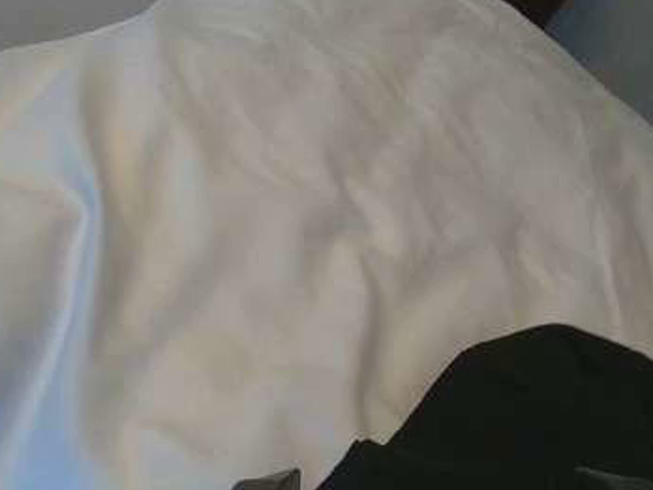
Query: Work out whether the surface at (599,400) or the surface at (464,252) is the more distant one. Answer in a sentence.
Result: Of the surface at (599,400) and the surface at (464,252), the one with the larger depth is the surface at (464,252).
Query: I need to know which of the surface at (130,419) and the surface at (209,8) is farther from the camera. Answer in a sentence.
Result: In terms of distance to the camera, between the surface at (130,419) and the surface at (209,8) the larger belongs to the surface at (209,8).
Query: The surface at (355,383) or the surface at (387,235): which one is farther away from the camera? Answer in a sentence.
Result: Between the surface at (355,383) and the surface at (387,235), the greater distance from the camera belongs to the surface at (387,235).
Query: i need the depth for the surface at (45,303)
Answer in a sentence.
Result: The z-distance from the camera to the surface at (45,303) is 27.8 cm.
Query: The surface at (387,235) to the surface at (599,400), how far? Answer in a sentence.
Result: The Euclidean distance from the surface at (387,235) to the surface at (599,400) measures 15.8 cm.
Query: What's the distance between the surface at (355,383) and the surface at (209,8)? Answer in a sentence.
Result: Measured in 3D, the distance from the surface at (355,383) to the surface at (209,8) is 41.5 cm.
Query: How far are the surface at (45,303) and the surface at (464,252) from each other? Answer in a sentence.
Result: The distance separating the surface at (45,303) and the surface at (464,252) is roughly 27.8 cm.
